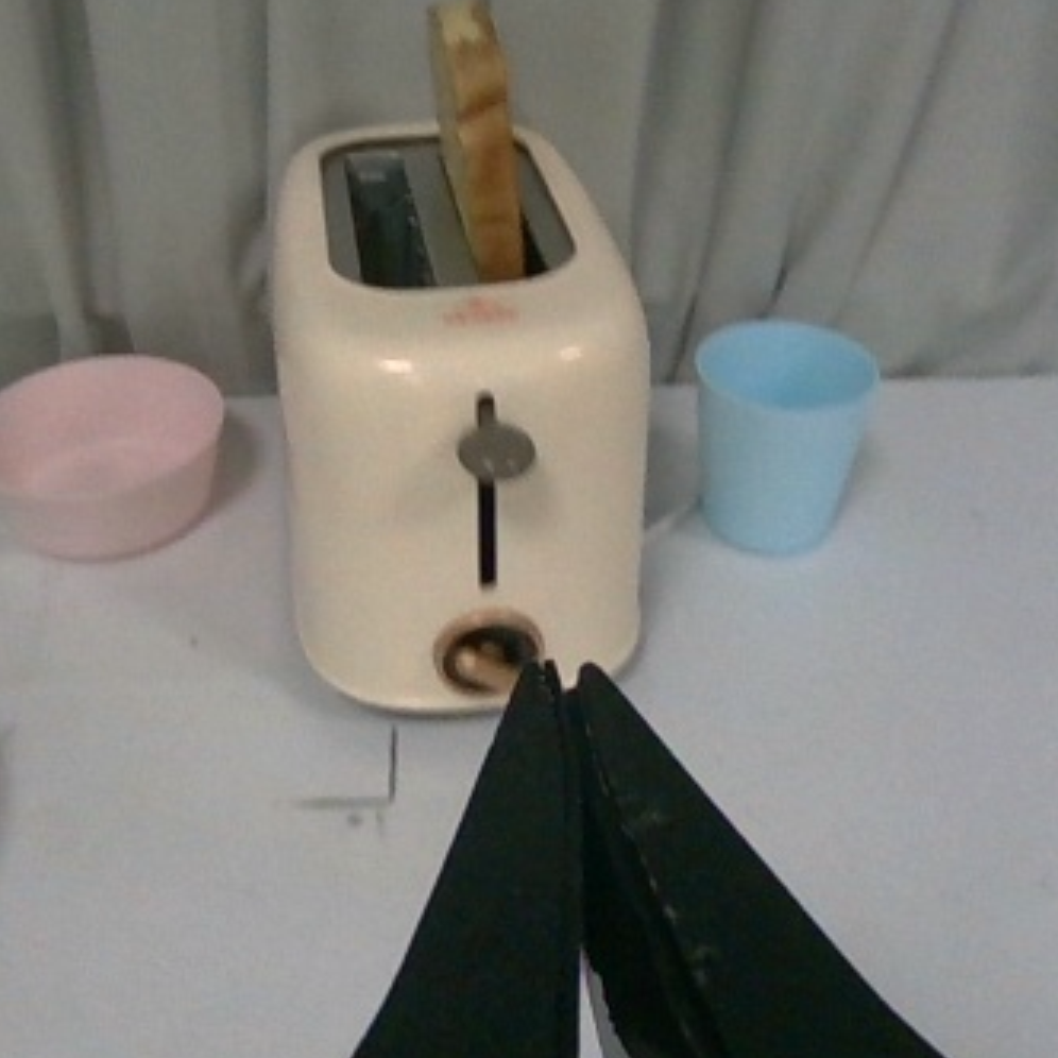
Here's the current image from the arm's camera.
Input: Decide: the toaster or the blue cup, larger in actual size.
Output: toaster
Input: Quick one: is the blue cup under 40 millimeters wide?
Output: No
Input: How long would a straight line from the blue cup at [769, 466] to the toaster at [463, 412] be? I need it in millimeters. Number only.
Output: 185
Input: Does the toaster fit in 90 millimeters of space side to side?
Output: No
Input: Which of these is closer to the viewer: the blue cup or the toaster?
Output: toaster
